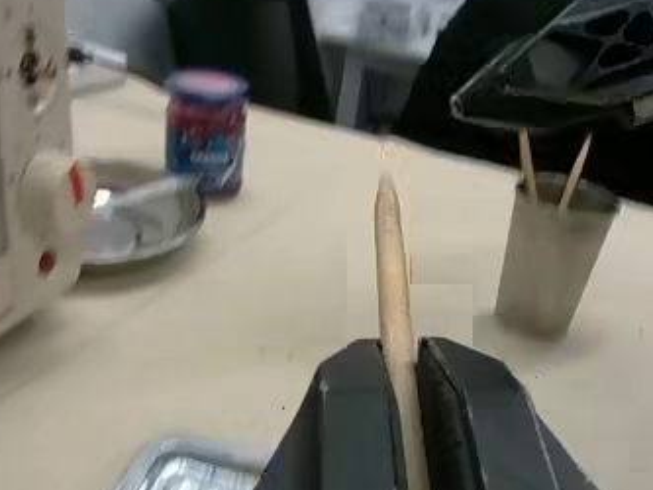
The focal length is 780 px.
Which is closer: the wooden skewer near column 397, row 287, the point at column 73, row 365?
the wooden skewer near column 397, row 287
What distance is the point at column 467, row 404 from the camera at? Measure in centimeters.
roughly 7.4 cm
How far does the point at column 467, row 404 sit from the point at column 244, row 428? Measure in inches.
roughly 11.3 in
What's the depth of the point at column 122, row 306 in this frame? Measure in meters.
roughly 0.435 m
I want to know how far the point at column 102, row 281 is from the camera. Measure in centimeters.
roughly 45.7 cm
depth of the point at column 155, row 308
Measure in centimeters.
roughly 43.8 cm
